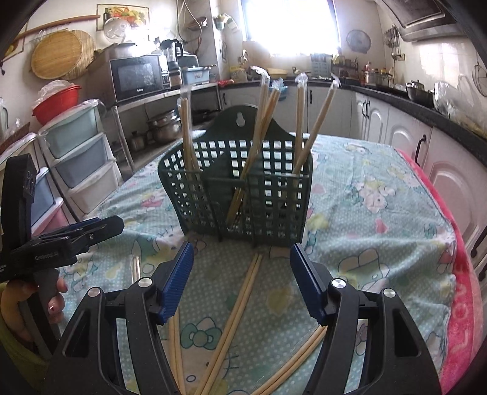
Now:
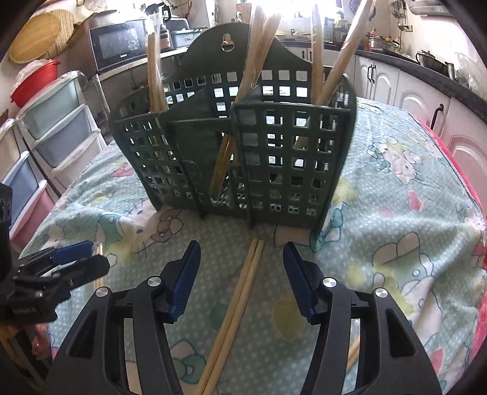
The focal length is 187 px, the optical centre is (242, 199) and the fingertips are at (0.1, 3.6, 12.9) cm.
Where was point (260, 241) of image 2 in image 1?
[260, 255]
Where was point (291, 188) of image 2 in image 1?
[279, 221]
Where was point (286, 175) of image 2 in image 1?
[276, 213]
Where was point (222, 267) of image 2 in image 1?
[234, 271]
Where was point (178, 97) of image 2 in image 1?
[203, 154]
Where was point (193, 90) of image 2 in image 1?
[215, 150]
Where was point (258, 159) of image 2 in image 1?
[259, 203]
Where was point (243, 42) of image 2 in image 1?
[251, 120]
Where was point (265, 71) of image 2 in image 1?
[265, 141]
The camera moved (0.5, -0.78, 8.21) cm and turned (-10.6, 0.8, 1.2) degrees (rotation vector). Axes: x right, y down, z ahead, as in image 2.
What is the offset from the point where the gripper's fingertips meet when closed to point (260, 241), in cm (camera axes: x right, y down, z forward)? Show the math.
Match in image 1: (260, 255)
Lens distortion: small
Corrected for the turn = (260, 255) rotated by (10.6, -0.8, -1.2) degrees = (258, 219)
Parallax in y = 219 - 241 = -22 px
Pixels from centre = 219 - 199 = 20 px
Depth = (focal length * move down - pixels from centre * move ahead) / parallax = (187 * (-0.78) - 20 * 8.21) / (-22) = (-145.86 - 164.2) / (-22) = -310.06 / (-22) = 14.1 cm
Right of the camera = (x - centre x) * depth / focal length = (260 - 242) * 14.1 / 187 = 1.4 cm
Down from the camera = (y - centre y) * depth / focal length = (241 - 199) * 14.1 / 187 = 3.2 cm
From the fingertips = (right, down, depth) - fingertips = (1.4, 3.2, 14.1) - (0.1, 3.6, 12.9) = (1.3, -0.4, 1.2) cm
Between the fingers? maybe
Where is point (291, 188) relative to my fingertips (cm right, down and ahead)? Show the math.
Match in image 1: (279, 221)
Lens distortion: too large to triangulate
Estimated depth ≈ 12.3 cm
Right of the camera = (x - centre x) * depth / focal length = (291 - 242) * 12.3 / 187 = 3.2 cm
Down from the camera = (y - centre y) * depth / focal length = (188 - 199) * 12.3 / 187 = -0.7 cm
From the fingertips = (right, down, depth) - fingertips = (3.2, -0.7, 12.3) - (0.1, 3.6, 12.9) = (3.1, -4.3, -0.6) cm
Between the fingers? no
